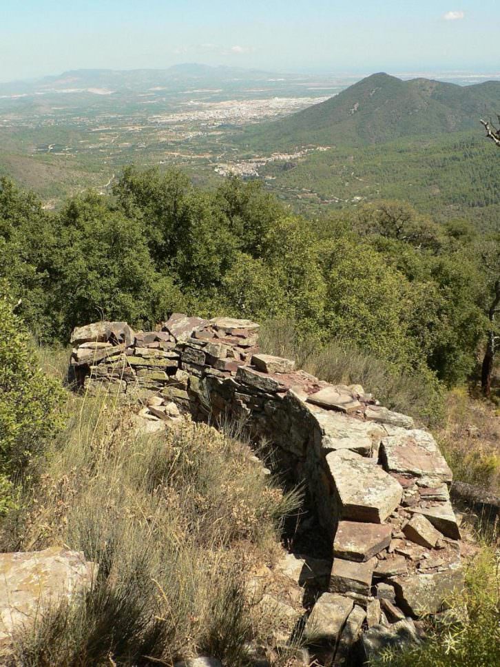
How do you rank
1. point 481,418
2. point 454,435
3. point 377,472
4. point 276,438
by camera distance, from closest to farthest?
point 377,472 → point 276,438 → point 454,435 → point 481,418

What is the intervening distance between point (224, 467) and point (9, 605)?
222 centimetres

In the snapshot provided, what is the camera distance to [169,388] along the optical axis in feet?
24.7

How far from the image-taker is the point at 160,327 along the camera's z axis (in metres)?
11.7

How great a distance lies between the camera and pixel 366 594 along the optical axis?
3.32 metres

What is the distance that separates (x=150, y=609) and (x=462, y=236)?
1756 inches

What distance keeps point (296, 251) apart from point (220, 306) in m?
4.54

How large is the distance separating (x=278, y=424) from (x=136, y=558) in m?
3.24

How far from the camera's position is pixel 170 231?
1827 cm

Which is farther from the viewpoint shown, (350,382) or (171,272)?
(171,272)

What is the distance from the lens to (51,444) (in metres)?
4.38

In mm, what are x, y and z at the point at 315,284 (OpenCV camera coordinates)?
(2072, -1568, 14836)

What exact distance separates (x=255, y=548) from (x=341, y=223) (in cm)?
2679

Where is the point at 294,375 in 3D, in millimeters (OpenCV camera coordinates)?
(614, 586, 6445)

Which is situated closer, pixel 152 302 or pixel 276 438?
pixel 276 438

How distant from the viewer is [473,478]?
6.46 metres

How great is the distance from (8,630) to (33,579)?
1.29ft

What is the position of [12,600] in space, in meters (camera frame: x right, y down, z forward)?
(-1.27, 1.42, 2.49)

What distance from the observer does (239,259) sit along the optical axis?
16.0 meters

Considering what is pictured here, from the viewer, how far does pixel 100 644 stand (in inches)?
90.8

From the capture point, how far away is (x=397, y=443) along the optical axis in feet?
15.5

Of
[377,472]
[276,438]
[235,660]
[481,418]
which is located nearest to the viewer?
[235,660]

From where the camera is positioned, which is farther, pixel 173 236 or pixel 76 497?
pixel 173 236
